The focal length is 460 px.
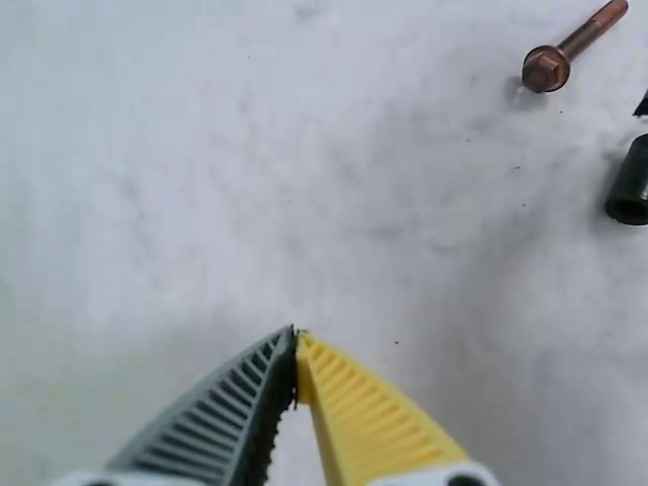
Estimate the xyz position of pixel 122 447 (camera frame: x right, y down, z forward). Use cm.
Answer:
(-6.4, 6.4, 14.4)

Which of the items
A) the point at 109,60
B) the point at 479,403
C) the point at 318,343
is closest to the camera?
the point at 318,343

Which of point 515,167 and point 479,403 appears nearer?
point 479,403

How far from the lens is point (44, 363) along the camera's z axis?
156mm

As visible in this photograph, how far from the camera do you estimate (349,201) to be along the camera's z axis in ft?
0.589

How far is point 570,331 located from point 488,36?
0.136m

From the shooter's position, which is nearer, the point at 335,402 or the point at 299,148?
the point at 335,402

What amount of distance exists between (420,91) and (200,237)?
0.112m

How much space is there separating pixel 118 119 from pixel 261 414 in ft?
0.489

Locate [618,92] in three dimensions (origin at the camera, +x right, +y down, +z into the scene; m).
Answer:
(0.129, -0.066, 0.201)

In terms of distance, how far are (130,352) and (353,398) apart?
9.3cm

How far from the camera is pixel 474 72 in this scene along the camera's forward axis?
0.204 metres

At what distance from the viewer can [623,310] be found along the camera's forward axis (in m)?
0.165

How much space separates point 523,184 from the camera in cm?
18.3

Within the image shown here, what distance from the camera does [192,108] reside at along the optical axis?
0.195 metres

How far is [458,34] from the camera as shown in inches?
8.34

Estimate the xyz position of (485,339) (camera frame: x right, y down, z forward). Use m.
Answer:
(0.056, 0.034, 0.160)

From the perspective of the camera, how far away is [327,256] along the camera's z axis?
0.171m

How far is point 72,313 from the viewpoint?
16.3 centimetres

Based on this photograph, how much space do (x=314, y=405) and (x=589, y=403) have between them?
0.339 feet

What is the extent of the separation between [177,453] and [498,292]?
0.125 metres

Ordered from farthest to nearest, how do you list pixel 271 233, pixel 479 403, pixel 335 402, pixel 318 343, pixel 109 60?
pixel 109 60
pixel 271 233
pixel 479 403
pixel 318 343
pixel 335 402
